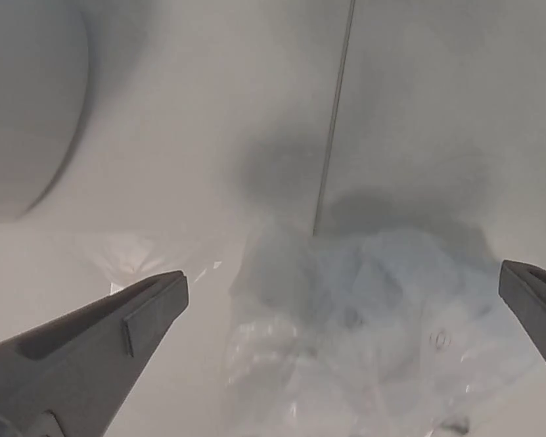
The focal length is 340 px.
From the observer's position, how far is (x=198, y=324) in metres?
0.18

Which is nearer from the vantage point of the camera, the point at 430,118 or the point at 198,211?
the point at 430,118

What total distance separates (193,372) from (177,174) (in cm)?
10.5

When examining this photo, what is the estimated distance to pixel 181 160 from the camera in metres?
0.19

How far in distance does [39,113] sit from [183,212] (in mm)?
118

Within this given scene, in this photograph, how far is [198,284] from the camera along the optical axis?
0.604 ft

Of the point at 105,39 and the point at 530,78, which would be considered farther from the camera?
the point at 105,39

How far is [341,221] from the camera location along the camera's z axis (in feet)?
0.53

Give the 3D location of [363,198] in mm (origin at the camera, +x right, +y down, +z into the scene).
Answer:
(42, -9, 159)

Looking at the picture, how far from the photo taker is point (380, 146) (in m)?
0.16

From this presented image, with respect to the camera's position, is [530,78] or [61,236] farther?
[61,236]

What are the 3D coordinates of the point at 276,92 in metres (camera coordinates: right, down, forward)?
(0.000, -0.065, 0.173)

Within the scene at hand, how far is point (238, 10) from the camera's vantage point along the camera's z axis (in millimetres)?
180

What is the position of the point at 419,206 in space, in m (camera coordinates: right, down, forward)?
(0.068, -0.003, 0.151)

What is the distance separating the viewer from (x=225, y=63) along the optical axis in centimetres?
18.3

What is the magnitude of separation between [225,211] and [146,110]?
0.265 ft

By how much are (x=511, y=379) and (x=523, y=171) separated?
101 mm

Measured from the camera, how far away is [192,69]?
0.19m

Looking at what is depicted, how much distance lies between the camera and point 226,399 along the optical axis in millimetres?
177

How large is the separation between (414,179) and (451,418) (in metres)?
0.12

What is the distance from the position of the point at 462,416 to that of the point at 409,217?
3.99 inches
